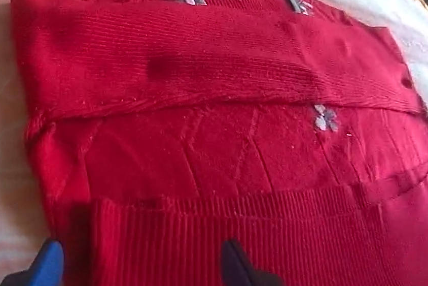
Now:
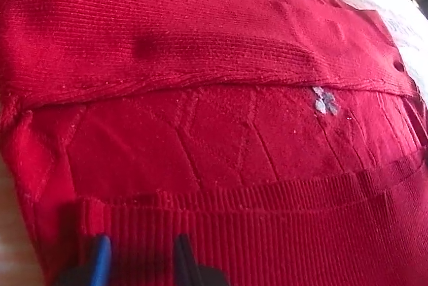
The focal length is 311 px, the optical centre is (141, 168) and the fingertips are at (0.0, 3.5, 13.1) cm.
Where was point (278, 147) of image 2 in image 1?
[275, 160]
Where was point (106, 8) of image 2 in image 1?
[123, 30]
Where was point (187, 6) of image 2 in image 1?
[199, 28]
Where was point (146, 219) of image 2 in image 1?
[150, 221]
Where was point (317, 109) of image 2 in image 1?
[317, 126]
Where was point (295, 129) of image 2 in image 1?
[293, 144]
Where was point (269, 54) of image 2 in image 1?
[272, 74]
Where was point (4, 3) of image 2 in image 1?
[31, 23]
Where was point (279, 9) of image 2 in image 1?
[286, 30]
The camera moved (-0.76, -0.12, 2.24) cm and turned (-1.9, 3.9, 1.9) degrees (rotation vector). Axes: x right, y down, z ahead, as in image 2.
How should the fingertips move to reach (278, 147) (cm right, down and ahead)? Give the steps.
Match in image 1: (275, 160)
Lens distortion: large, but it mostly cancels out here
Without the rotation = (275, 160) rotated by (1.9, -3.9, -1.9) degrees = (250, 146)
Parallax in x = 250 - 278 = -28 px
Pixels from centre = 250 - 141 = 109 px
Depth = (focal length × move right - pixels from centre × move ahead) / parallax = (311 × (-0.76) - 109 × 2.24) / (-28) = (-236.36 - 244.16) / (-28) = -480.52 / (-28) = 17.2 cm
Right of the camera ≈ 8.1 cm
Down from the camera ≈ -1.3 cm
Offset = (right, down, depth) - fingertips = (8.1, -1.3, 17.2) - (0.0, 3.5, 13.1) = (8.1, -4.8, 4.1) cm
Between the fingers? no
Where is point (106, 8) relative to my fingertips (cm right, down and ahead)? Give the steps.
Match in image 1: (123, 30)
Lens distortion: too large to triangulate
Depth ≈ 19.2 cm
Right of the camera ≈ -2.4 cm
Down from the camera ≈ -11.0 cm
Offset = (right, down, depth) - fingertips = (-2.4, -11.0, 19.2) - (0.0, 3.5, 13.1) = (-2.4, -14.5, 6.1) cm
Between the fingers? no
